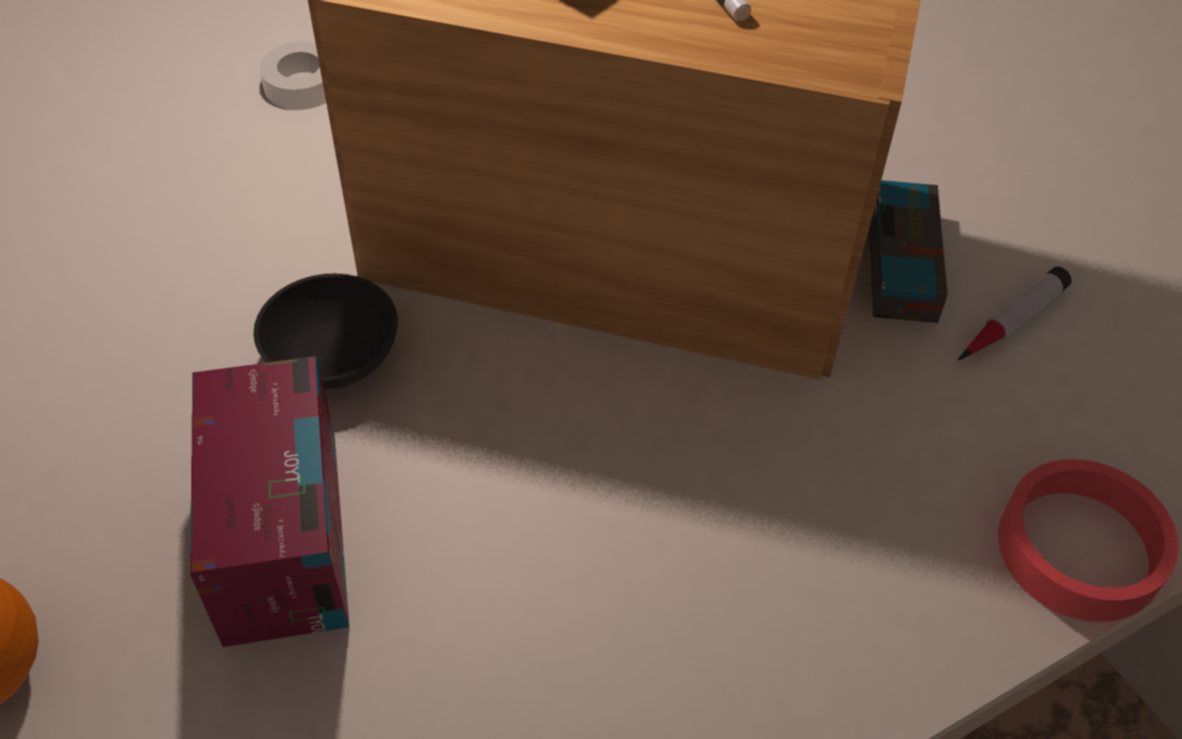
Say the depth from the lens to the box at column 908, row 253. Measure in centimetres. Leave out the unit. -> 82.3
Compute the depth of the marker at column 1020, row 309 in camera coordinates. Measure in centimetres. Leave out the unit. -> 81.2
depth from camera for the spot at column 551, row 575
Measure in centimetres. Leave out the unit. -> 70.2
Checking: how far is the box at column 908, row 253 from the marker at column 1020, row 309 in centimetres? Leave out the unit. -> 7.9
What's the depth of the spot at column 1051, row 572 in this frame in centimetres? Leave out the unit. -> 68.1
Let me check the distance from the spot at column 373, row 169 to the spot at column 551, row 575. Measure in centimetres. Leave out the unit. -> 26.2
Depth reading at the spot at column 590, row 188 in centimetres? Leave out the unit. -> 72.2
